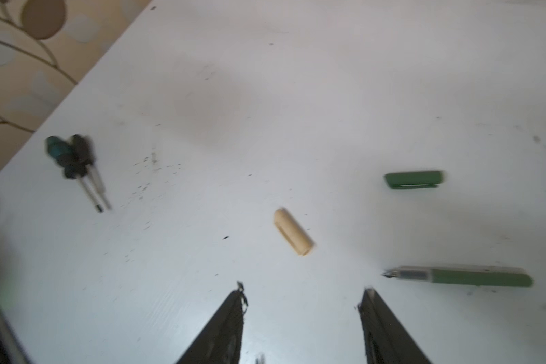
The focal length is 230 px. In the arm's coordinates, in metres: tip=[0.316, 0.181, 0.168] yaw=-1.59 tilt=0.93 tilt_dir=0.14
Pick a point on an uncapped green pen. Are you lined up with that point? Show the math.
Uncapped green pen: at (464, 276)
Going straight down, the gripper lands at: (332, 294)
Gap right in the image ≈ 0.122 m
Gap up in the image ≈ 0.013 m
Image right, in the arm's axes = (cos(yaw), sin(yaw)) = (cos(-1.59), sin(-1.59)) = (-0.019, -1.000)
Image up, in the arm's axes = (-sin(yaw), cos(yaw)) = (1.000, -0.019)
Move = gap right × image right + gap up × image up = 0.122 × (-0.019, -1.000) + 0.013 × (1.000, -0.019) = (0.011, -0.122) m
Goal = tip + move = (0.316, 0.181) + (0.011, -0.122) = (0.327, 0.059) m
Distance to move = √(0.011² + (-0.122)²) = 0.122 m
Lined up (within 0.02 m)? 0.122 ≥ 0.02, so no
